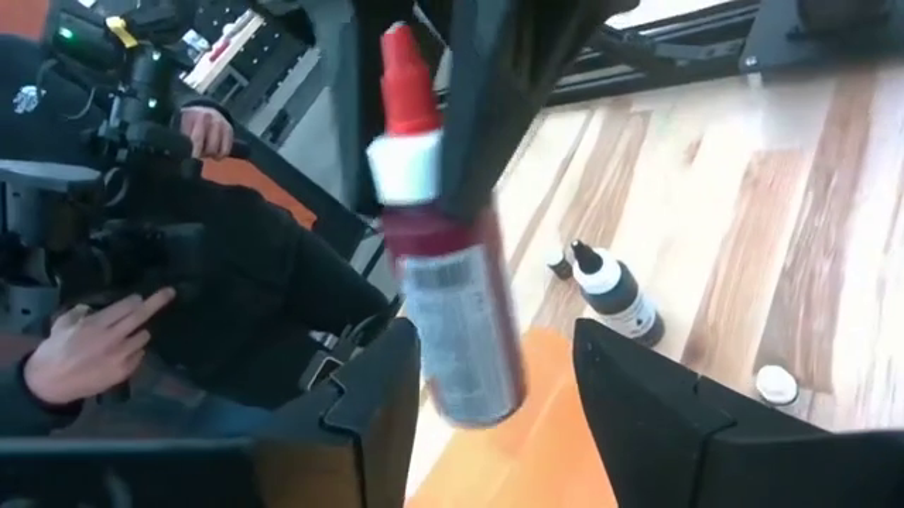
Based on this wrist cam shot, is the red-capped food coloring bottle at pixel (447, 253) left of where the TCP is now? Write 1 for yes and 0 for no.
1
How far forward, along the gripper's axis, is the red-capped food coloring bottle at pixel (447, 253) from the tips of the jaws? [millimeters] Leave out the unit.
17
